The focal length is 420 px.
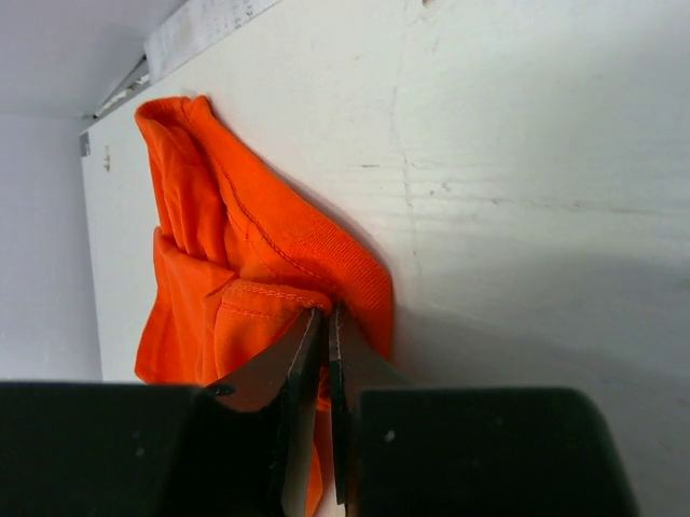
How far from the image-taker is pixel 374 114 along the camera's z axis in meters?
0.127

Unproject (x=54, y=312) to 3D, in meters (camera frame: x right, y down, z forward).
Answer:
(-0.528, 0.087, 0.758)

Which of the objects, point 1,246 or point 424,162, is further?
point 1,246

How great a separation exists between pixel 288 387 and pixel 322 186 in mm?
90

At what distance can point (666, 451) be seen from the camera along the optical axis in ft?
0.244

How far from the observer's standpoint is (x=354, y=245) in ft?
0.445

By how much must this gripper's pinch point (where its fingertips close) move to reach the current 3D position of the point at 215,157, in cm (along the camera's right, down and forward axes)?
(-5.7, -6.9, 5.6)

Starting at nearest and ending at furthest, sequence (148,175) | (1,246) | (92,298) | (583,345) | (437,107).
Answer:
1. (583,345)
2. (437,107)
3. (148,175)
4. (1,246)
5. (92,298)

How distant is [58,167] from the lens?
2.356ft

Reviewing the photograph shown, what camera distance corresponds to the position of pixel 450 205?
10.7cm

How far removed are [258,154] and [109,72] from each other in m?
0.380

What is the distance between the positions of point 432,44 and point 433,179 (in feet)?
0.111

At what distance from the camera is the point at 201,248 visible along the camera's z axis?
207 mm

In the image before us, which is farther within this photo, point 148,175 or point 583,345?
point 148,175

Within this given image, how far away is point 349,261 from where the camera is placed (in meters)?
0.135

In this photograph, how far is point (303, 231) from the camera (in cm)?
15.2

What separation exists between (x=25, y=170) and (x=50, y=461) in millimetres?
854

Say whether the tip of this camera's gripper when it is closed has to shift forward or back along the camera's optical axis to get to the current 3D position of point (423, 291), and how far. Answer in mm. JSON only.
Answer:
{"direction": "back", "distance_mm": 32}

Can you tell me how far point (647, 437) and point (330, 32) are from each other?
140mm

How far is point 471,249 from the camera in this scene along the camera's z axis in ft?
0.340

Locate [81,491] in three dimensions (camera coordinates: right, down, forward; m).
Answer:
(-0.018, 0.015, 0.028)

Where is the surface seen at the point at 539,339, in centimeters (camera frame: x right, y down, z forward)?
(4.2, 1.6, 9.2)

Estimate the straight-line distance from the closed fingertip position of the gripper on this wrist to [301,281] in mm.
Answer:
14

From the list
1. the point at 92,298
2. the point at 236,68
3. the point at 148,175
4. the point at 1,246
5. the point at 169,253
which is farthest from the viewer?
the point at 92,298

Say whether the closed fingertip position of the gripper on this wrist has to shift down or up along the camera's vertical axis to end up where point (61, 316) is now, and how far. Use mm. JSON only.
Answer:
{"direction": "down", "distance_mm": 77}

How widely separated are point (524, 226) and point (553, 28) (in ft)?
0.130

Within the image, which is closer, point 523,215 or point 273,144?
point 523,215
